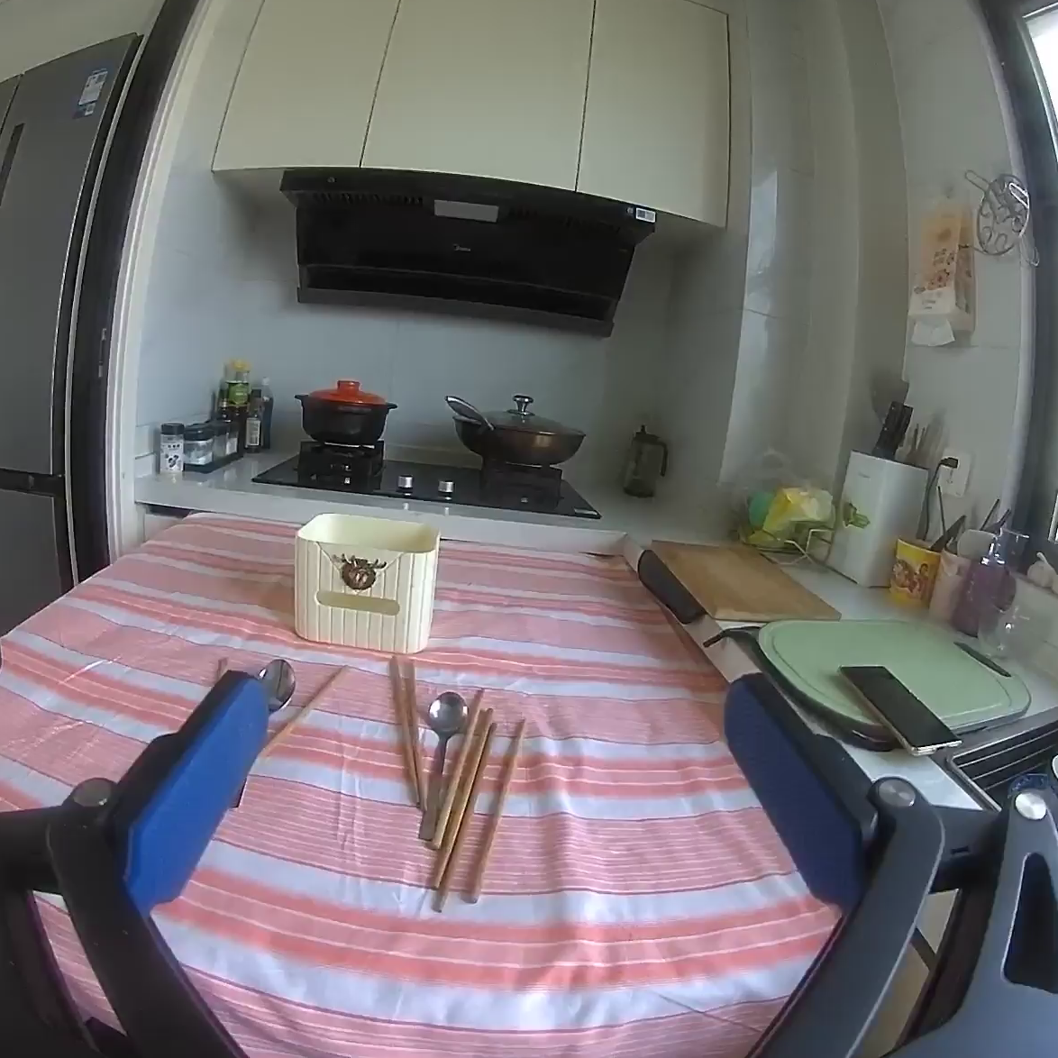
Estimate the camera's range to the cream utensil holder located at <365, 576>. Report lengths in millimeters. Roughly is fine. Number only.
598
What's the camera's distance to the metal spoon located at <450, 710>? Report lengths in millimeters. Roughly is fine. Number only.
496
In the actual world, the chopstick located at <520, 734> is how far from the cream utensil holder located at <365, 576>? Report lengths in millimeters. Roughly is fine. Number only.
241
How wide is the cream utensil holder located at <365, 576>, so I know how far to open the claw? Report lengths in millimeters. Roughly is fine. Number only.
161
